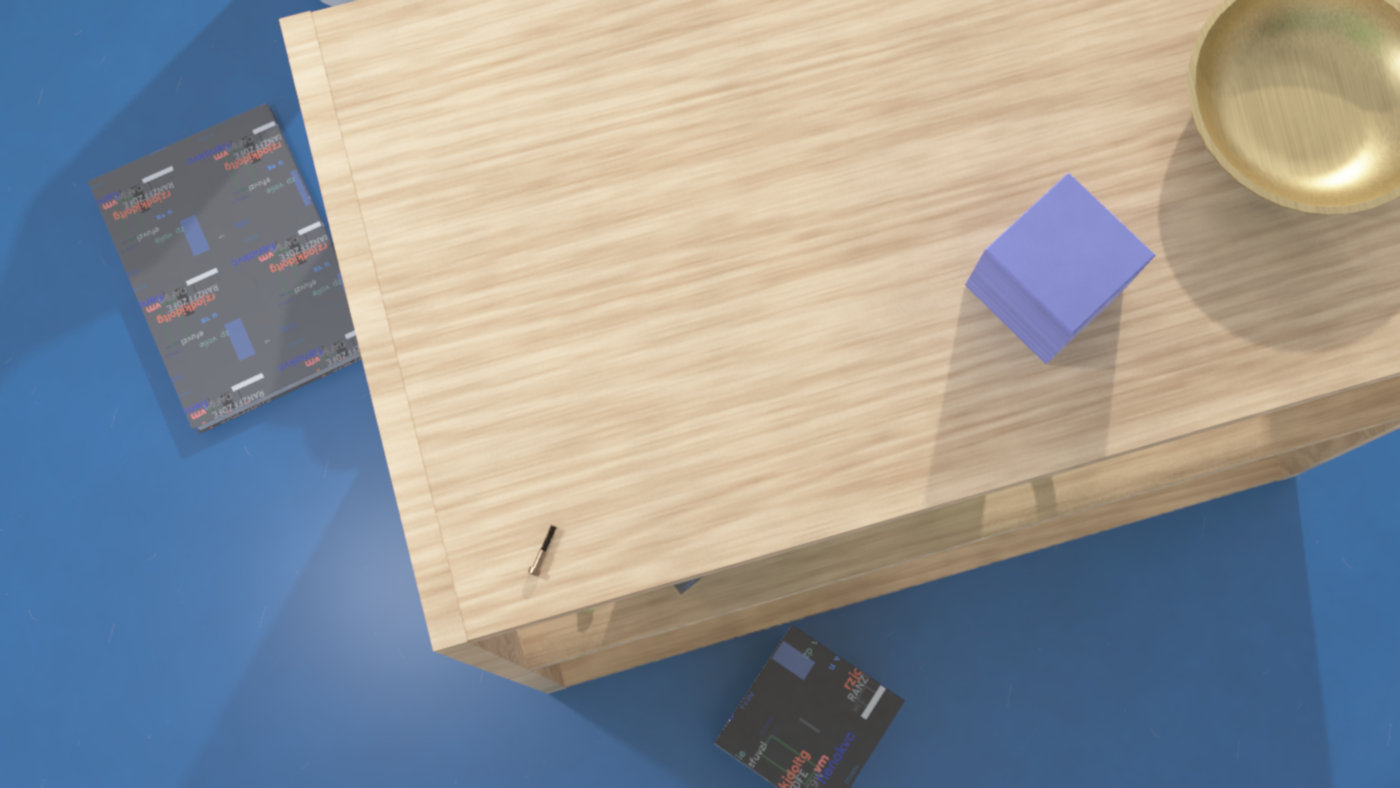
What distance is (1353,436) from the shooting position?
0.902 meters

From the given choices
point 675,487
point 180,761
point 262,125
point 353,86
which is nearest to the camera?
point 675,487

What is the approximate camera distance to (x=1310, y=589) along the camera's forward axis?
3.309 feet

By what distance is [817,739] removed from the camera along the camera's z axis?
89.7 cm

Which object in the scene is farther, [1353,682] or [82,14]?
[82,14]

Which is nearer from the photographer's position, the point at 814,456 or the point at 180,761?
the point at 814,456

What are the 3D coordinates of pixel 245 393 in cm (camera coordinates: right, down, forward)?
(-30.7, 0.0, 102.3)

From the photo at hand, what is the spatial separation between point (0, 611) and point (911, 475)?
699mm

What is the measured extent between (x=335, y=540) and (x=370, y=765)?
0.492ft

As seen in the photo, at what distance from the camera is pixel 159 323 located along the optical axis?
3.394ft

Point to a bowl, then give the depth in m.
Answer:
(1302,100), 0.618 m

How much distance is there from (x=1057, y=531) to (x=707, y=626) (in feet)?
0.789

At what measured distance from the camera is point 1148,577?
3.316 ft

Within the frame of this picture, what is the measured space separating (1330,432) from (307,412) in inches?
25.48

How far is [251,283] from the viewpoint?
1041 mm

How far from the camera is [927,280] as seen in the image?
605 millimetres

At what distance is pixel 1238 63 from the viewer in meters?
0.620

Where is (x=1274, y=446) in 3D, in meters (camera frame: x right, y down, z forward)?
(0.305, 0.028, 0.803)

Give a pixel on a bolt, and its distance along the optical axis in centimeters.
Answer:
(542, 552), 57.6 centimeters
